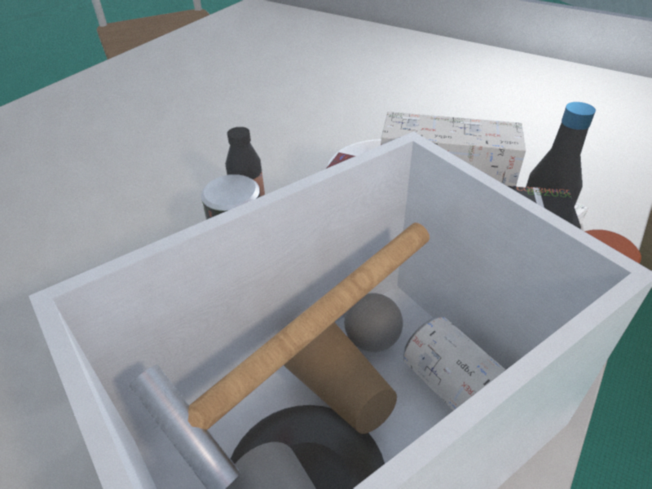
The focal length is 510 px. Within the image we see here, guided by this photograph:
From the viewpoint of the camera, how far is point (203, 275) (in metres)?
0.444

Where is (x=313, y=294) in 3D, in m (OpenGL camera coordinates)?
(-0.014, -0.055, -0.560)

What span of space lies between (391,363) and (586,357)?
0.235 m

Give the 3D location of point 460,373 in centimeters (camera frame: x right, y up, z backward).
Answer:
(13.1, -12.6, -49.4)

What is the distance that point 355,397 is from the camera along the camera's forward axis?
0.465 metres

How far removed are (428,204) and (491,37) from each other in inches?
34.88

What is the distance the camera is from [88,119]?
101.4 centimetres

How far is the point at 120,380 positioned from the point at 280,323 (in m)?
0.171

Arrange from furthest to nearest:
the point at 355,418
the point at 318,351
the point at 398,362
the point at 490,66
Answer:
the point at 490,66
the point at 398,362
the point at 318,351
the point at 355,418

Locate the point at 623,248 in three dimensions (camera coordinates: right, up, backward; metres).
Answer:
(0.312, -0.005, -0.531)

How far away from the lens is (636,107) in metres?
1.004

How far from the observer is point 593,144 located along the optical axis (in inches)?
35.79

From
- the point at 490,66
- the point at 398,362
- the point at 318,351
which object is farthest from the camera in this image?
the point at 490,66

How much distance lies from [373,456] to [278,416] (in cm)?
10.2

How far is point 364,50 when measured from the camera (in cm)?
124.3

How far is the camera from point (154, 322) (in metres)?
0.440

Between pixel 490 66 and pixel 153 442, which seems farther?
pixel 490 66

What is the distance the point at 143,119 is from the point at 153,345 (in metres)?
0.683

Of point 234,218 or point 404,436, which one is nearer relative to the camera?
point 234,218

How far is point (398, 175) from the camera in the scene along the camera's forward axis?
1.748 ft

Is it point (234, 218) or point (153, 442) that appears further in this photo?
point (153, 442)

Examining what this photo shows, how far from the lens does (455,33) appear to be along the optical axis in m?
1.277

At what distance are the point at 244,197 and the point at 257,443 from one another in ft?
0.951
